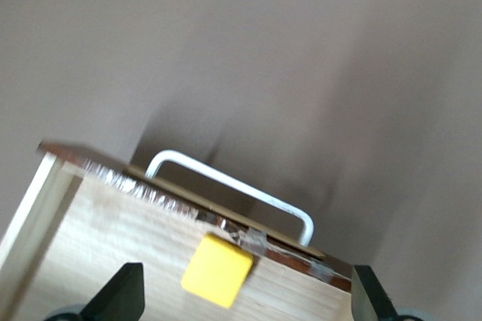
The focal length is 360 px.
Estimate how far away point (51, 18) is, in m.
0.464
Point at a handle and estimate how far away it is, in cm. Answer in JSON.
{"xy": [235, 182], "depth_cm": 34.7}
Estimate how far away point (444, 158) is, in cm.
50.0
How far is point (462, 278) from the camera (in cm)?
50.3
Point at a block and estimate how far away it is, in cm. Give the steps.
Position in the image: (216, 270)
Edge pixels: (203, 298), (230, 245)
Apparent size = sqrt((230 - 203)^2 + (298 - 245)^2) = 59 px
Actual size ≈ 5.3 cm
Distance = focal length * actual size / apparent size = 360 * 5.3 / 59 = 32.3 cm
